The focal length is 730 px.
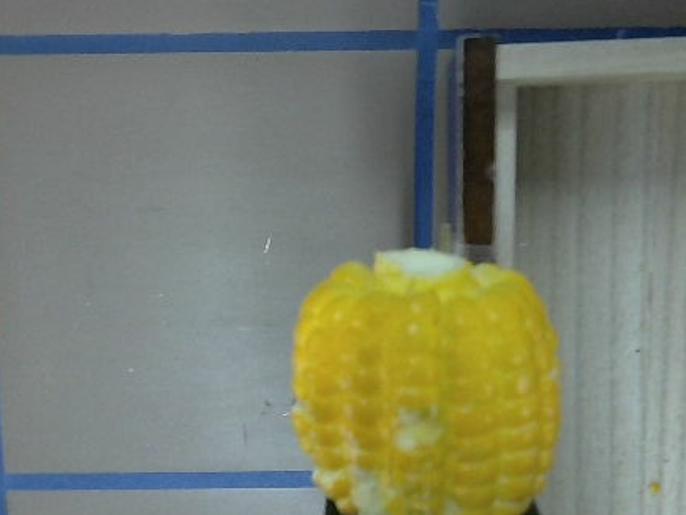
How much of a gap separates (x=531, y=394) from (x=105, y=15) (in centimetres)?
33.9

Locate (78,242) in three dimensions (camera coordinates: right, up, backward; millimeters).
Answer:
(-144, 8, -403)

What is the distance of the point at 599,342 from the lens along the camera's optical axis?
357 mm

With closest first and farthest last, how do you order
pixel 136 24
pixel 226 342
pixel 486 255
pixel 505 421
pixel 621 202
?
1. pixel 505 421
2. pixel 486 255
3. pixel 621 202
4. pixel 136 24
5. pixel 226 342

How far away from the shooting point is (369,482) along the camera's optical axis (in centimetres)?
12.2

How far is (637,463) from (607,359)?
56mm

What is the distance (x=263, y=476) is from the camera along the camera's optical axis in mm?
421

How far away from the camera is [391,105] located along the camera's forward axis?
385mm

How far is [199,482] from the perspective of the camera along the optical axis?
0.422 meters

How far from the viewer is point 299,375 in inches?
5.07

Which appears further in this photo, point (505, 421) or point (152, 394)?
point (152, 394)

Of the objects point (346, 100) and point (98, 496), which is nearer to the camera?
point (346, 100)

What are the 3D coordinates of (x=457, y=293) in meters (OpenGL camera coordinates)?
(0.020, -0.006, -0.127)

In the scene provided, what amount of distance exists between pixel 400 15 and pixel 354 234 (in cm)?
11.7

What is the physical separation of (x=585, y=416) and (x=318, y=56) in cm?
22.8

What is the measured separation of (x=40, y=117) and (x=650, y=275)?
32.3 cm

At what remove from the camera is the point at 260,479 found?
421 mm

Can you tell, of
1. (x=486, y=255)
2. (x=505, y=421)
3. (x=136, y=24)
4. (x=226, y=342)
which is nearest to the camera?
(x=505, y=421)

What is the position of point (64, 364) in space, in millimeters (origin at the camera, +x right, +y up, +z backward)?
(-155, -59, -414)

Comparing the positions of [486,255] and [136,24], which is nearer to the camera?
[486,255]

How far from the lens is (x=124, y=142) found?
1.291 ft

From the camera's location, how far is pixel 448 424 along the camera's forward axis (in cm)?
11.8
